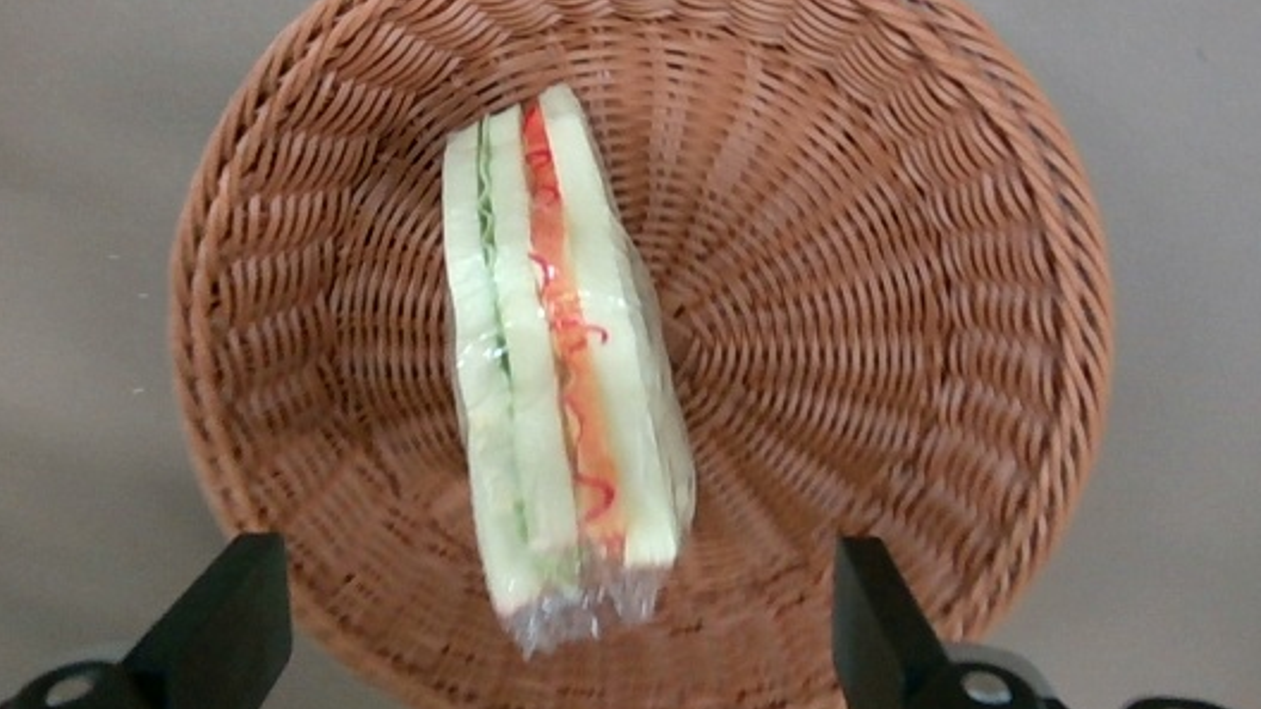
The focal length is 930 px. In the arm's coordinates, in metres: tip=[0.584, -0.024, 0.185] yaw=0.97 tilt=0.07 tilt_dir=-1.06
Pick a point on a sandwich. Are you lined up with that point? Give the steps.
Sandwich: at (557, 373)
Spot straight below the gripper: (596, 390)
Offset right in the picture ≈ -0.011 m
Offset up in the picture ≈ 0.003 m
Picture right, in the arm's axes = (cos(yaw), sin(yaw)) = (cos(0.97), sin(0.97)) = (0.565, 0.825)
Picture up, in the arm's axes = (-sin(yaw), cos(yaw)) = (-0.825, 0.565)
Move = offset right * picture right + offset up * picture up = -0.011 * (0.565, 0.825) + 0.003 * (-0.825, 0.565) = (-0.009, -0.007) m
Target = tip + move = (0.584, -0.024) + (-0.009, -0.007) = (0.575, -0.031) m
Length of the move = sqrt((-0.009)^2 + (-0.007)^2) = 0.011 m
Lined up (within 0.02 m)? 0.011 < 0.02, so yes
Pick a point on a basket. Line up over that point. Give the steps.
Basket: at (868, 268)
Spot straight below the gripper: (596, 390)
Offset right in the picture ≈ 0.088 m
Offset up in the picture ≈ 0.010 m
Picture right, in the arm's axes = (cos(yaw), sin(yaw)) = (cos(0.97), sin(0.97)) = (0.565, 0.825)
Picture up, in the arm's axes = (-sin(yaw), cos(yaw)) = (-0.825, 0.565)
Move = offset right * picture right + offset up * picture up = 0.088 * (0.565, 0.825) + 0.010 * (-0.825, 0.565) = (0.041, 0.078) m
Target = tip + move = (0.584, -0.024) + (0.041, 0.078) = (0.625, 0.054) m
Length of the move = sqrt(0.041^2 + 0.078^2) = 0.088 m
Lined up before moving (within 0.02 m)? 0.088 >= 0.02, so no
